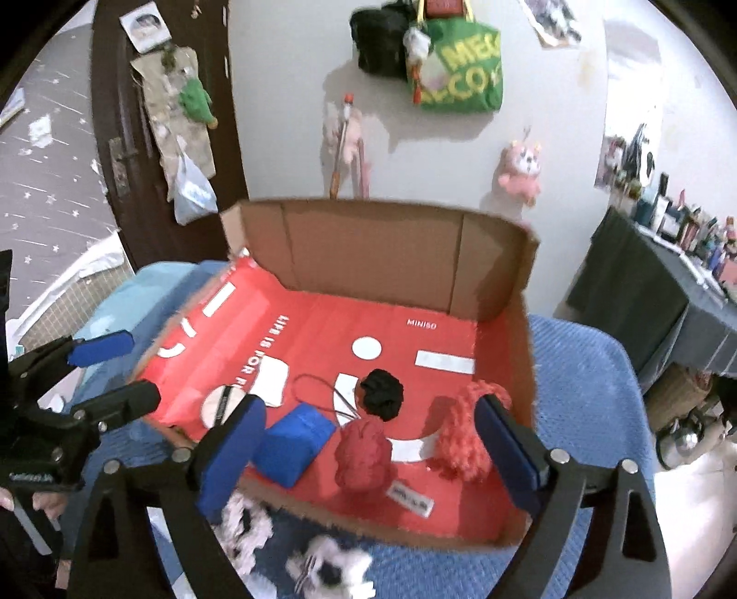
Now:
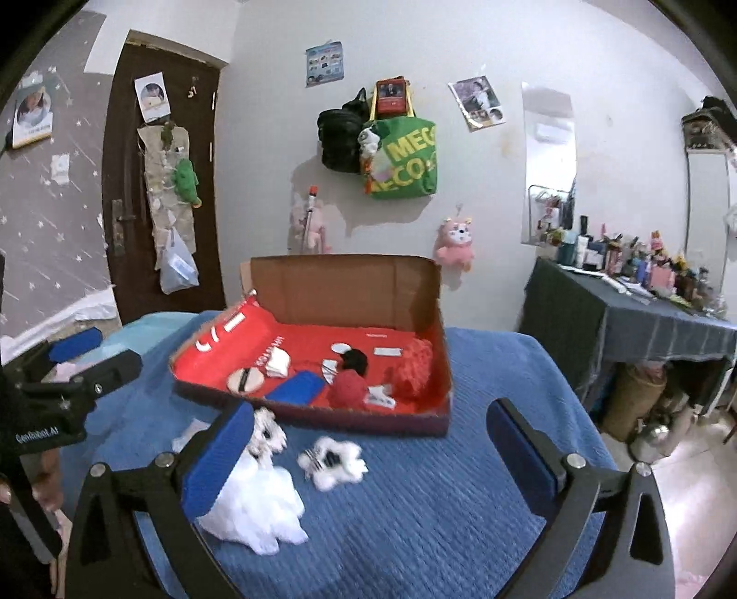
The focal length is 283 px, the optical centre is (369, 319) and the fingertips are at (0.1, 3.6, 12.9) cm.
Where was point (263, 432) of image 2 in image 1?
[241, 519]
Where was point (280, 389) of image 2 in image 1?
[269, 441]
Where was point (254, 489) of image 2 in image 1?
out of view
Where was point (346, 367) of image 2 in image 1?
[367, 407]
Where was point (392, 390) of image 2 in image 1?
[434, 453]
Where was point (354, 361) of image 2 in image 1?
[381, 396]
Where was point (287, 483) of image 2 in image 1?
out of view
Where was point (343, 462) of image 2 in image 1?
[344, 583]
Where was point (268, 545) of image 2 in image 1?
out of view
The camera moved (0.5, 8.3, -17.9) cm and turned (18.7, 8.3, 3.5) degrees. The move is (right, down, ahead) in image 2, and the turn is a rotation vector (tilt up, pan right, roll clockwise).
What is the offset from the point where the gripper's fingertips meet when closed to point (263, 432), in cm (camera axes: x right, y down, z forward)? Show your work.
In image 1: (241, 519)
Lens distortion: too large to triangulate
Depth by eye ~ 26.9 cm
Right of the camera ~ -11.2 cm
Down from the camera ~ 12.0 cm
From the fingertips = (right, down, depth) - fingertips = (-11.2, 12.0, 26.9) - (0.1, 3.6, 12.9) = (-11.3, 8.4, 14.0) cm
Between the fingers? no
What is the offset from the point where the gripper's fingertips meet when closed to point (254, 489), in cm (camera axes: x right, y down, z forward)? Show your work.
In image 1: out of view, so can't triangulate
Depth by eye ~ 16.3 cm
Right of the camera ~ -8.1 cm
Down from the camera ~ 12.0 cm
From the fingertips = (right, down, depth) - fingertips = (-8.1, 12.0, 16.3) - (0.1, 3.6, 12.9) = (-8.2, 8.4, 3.4) cm
Between the fingers? no
